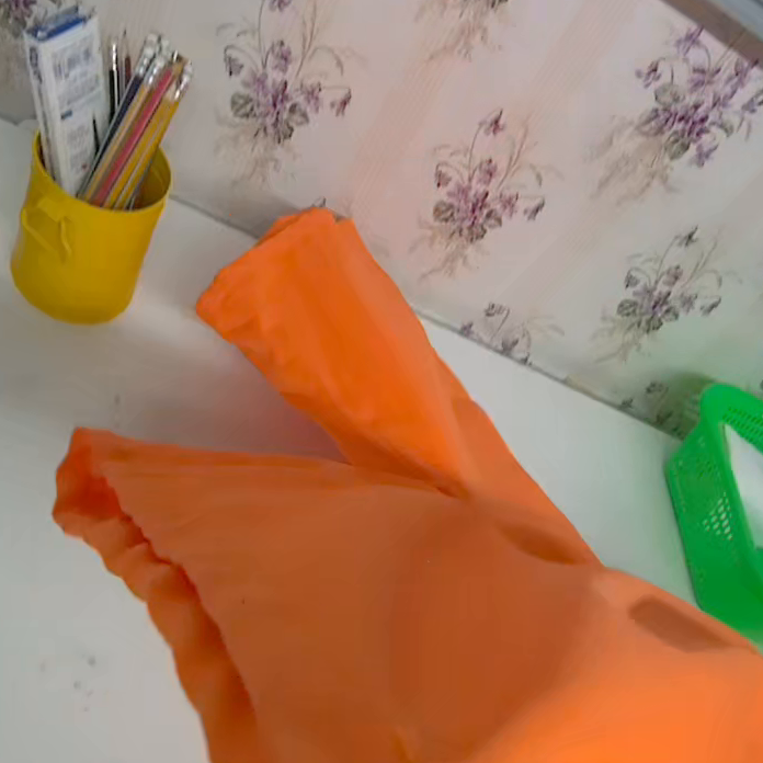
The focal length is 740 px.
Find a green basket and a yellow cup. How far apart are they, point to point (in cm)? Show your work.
Green basket: pixel (751, 594), depth ≈ 68.6 cm
Yellow cup: pixel (78, 251), depth ≈ 50.5 cm
Gap in the image plane ≈ 61.4 cm
Depth gap = 68.6 - 50.5 = 18.1 cm
Straight-line distance = sqrt(gap in the image plane^2 + depth gap^2) = sqrt(61.4^2 + 18.1^2) = 64.0 cm
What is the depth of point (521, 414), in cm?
77.1
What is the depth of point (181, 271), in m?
0.641
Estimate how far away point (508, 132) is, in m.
0.655
